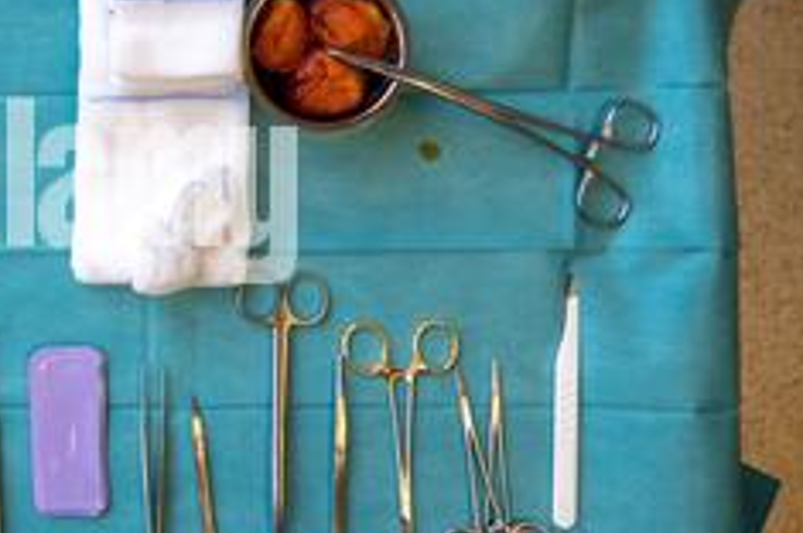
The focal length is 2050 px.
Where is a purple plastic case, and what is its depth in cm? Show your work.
Location: (70, 428)
Endpoints: (66, 346), (73, 514)
Apparent size = sqrt((73 - 66)^2 + (514 - 346)^2) = 168 px
True size ≈ 9.9 cm
Distance = focal length * true size / apparent size = 2050 * 9.9 / 168 = 120.8 cm
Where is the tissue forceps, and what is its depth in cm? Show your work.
Location: (541, 131)
Endpoints: (329, 52), (647, 152)
Apparent size = sqrt((647 - 329)^2 + (152 - 52)^2) = 333 px
True size ≈ 19.6 cm
Distance = focal length * true size / apparent size = 2050 * 19.6 / 333 = 120.7 cm
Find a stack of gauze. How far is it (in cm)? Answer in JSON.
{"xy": [162, 121], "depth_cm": 119.0}
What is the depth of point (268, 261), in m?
1.209
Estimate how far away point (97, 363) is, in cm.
121.0
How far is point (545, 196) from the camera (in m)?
1.207
